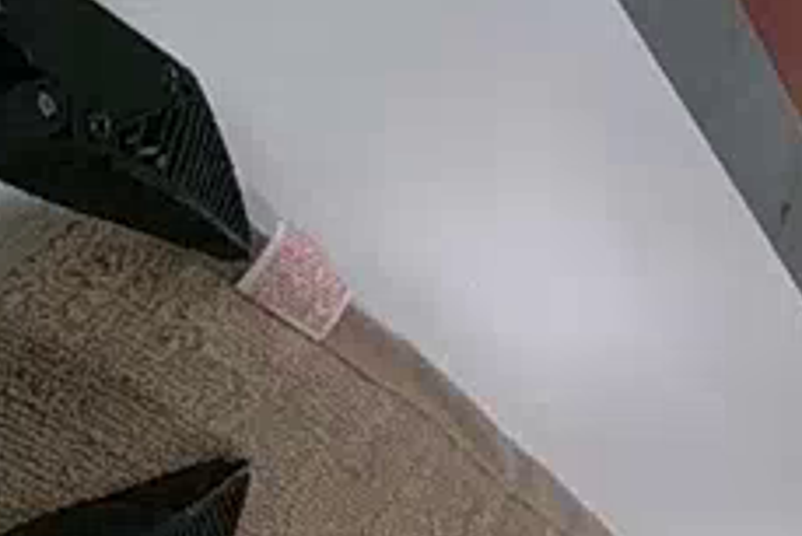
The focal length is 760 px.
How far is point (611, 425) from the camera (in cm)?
30.2
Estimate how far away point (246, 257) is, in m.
0.186
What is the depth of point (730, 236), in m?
0.363
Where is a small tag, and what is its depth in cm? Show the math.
Pixel: (299, 278)
Endpoints: (262, 254), (341, 312)
Span in the image = sqrt((341 - 262)^2 + (312 - 254)^2) = 98 px
True span: about 2.6 cm
Distance = focal length * true span / span in the image = 760 * 2.6 / 98 = 20.2 cm
